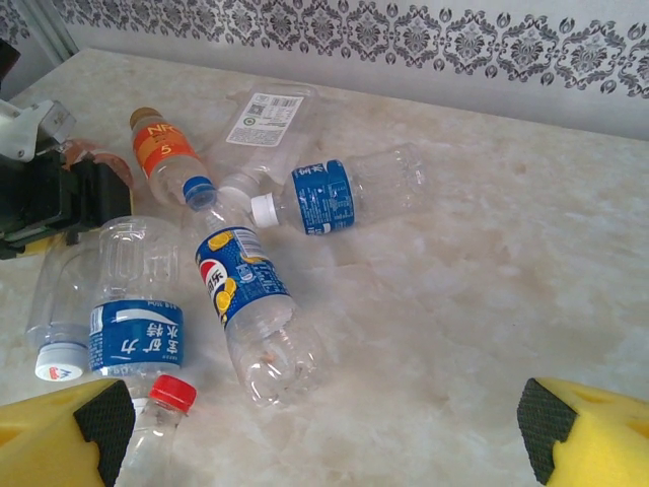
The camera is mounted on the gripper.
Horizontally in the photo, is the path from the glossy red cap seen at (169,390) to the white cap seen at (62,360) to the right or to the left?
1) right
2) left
2) left
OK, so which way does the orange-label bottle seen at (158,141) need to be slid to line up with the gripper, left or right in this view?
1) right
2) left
1) right
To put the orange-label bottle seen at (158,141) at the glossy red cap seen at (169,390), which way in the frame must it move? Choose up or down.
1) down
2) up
1) down
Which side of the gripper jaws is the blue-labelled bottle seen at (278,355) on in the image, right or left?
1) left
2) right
1) left
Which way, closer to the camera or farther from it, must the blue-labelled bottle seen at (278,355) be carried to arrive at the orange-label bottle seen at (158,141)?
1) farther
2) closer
1) farther
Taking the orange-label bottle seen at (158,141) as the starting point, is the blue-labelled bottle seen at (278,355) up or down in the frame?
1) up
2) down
2) down
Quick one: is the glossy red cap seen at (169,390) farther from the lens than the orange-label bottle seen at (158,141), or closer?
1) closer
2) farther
1) closer
